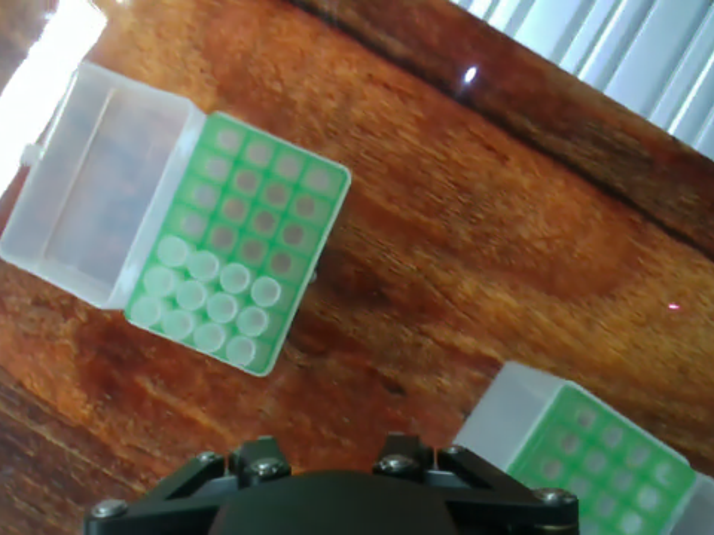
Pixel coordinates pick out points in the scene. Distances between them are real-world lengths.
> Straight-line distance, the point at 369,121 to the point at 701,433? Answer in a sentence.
The Euclidean distance from the point at 369,121 to the point at 701,433 measures 13.5 inches.
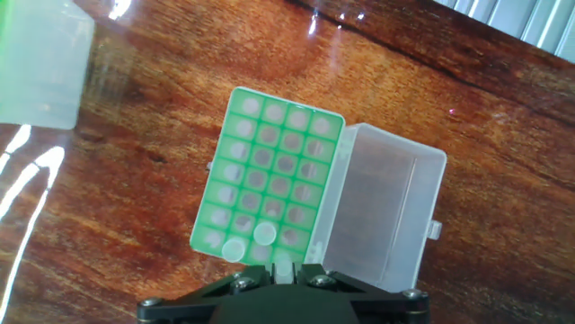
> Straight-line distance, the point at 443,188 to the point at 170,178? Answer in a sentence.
The Euclidean distance from the point at 443,188 to the point at 170,178 measures 11.4 inches.
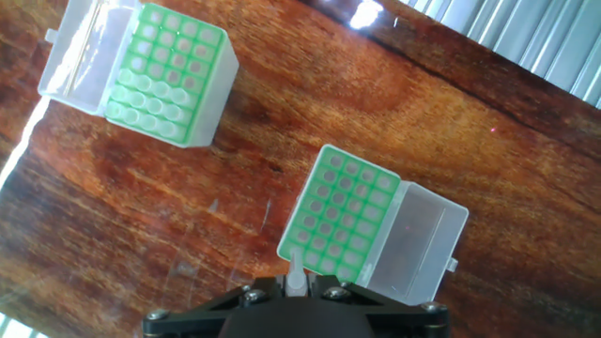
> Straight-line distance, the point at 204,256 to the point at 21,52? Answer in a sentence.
The Euclidean distance from the point at 204,256 to the point at 21,52 measures 14.0 inches.
